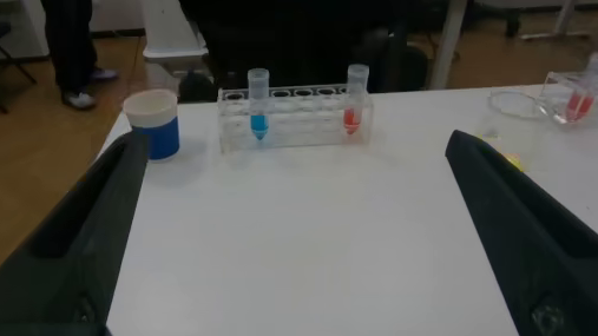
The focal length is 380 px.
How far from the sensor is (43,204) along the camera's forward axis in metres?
1.498

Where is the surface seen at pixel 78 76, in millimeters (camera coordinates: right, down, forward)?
(-1276, -532, 2082)

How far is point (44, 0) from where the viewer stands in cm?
186.3

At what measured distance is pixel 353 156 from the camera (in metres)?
0.592

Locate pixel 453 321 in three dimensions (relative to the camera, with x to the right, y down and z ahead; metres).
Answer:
(0.148, 0.147, 0.382)

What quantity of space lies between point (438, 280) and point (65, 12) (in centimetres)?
223.6

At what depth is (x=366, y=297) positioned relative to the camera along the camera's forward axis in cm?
39.8

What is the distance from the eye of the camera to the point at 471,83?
244.3cm

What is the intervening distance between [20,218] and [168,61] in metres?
1.090

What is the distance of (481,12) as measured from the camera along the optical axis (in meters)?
3.117

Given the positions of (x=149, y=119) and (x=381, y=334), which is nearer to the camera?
(x=381, y=334)

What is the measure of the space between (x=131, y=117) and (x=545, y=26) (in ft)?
12.504

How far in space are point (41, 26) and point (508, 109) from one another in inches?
122.89

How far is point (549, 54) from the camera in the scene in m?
2.823

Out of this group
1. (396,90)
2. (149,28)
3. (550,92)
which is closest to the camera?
(550,92)

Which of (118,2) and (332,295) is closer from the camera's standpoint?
(332,295)

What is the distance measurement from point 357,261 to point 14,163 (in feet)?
6.301

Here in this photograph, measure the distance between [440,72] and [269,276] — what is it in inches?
75.49

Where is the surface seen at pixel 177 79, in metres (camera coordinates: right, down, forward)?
(-0.706, -0.513, 2.143)

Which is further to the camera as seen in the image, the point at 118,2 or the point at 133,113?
the point at 118,2

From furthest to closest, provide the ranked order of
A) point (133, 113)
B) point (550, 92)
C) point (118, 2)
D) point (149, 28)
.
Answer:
point (118, 2), point (149, 28), point (550, 92), point (133, 113)

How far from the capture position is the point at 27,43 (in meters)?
2.624

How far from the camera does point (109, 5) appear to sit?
3.005 m
